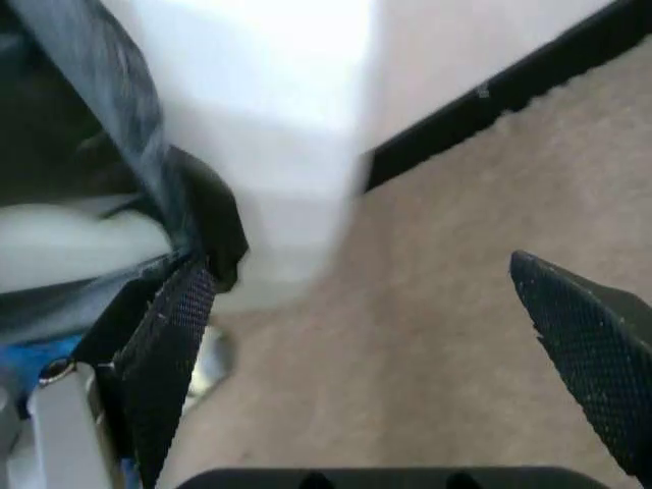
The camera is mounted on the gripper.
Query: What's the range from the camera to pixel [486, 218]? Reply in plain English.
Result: Pixel [486, 218] sits about 40.5 cm away.
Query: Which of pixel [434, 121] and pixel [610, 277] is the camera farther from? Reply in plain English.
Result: I think pixel [434, 121].
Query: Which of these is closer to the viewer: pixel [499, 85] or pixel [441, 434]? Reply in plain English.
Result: Pixel [441, 434] is closer.
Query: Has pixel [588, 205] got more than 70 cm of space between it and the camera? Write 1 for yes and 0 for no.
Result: 0
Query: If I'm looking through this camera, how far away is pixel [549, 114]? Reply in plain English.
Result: About 39.8 cm from the camera.
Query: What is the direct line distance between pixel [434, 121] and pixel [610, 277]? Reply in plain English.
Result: The distance is about 24.6 cm.
